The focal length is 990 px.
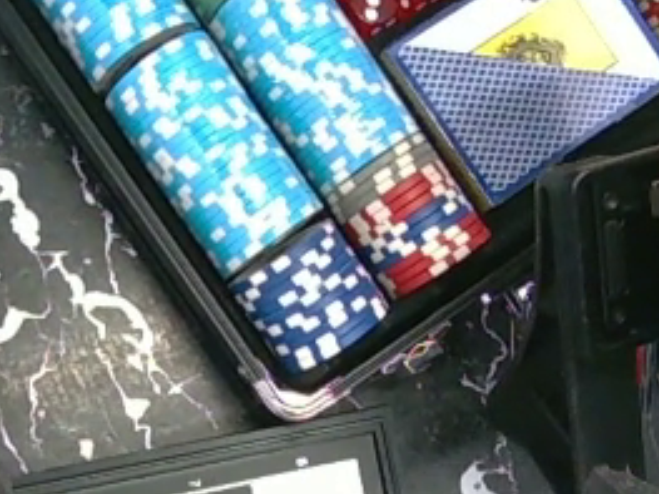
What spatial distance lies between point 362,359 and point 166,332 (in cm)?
7.0

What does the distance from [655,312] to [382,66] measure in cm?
13.5

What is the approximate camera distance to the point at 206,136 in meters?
0.302

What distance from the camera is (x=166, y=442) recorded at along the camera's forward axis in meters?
0.324

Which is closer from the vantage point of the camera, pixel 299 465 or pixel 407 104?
pixel 299 465

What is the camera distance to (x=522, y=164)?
34.4 cm

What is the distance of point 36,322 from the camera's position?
323 mm

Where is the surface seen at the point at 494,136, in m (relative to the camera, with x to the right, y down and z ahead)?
(0.056, -0.037, 0.343)

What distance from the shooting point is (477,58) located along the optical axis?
34.8 centimetres

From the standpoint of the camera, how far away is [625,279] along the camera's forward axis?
254 millimetres

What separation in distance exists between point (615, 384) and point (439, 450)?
9.9cm

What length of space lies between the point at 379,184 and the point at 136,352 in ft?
0.323

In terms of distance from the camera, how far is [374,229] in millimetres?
317

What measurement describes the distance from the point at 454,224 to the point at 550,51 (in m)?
0.081

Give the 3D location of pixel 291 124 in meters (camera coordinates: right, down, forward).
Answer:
(-0.012, -0.038, 0.321)

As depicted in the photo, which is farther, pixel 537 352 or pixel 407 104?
pixel 407 104

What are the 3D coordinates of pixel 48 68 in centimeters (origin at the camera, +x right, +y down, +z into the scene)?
(-8.6, -5.4, 30.8)

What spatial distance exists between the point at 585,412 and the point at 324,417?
3.58 inches

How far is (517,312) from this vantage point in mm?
359

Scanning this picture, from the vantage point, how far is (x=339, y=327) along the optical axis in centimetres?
29.9
